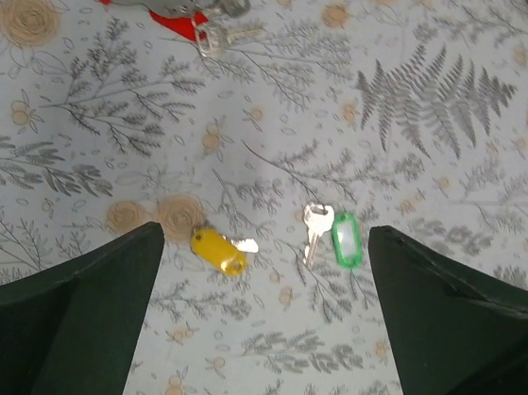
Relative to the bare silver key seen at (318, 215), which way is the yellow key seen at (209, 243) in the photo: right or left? left
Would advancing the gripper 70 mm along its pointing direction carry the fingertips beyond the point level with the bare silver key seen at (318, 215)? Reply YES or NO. NO
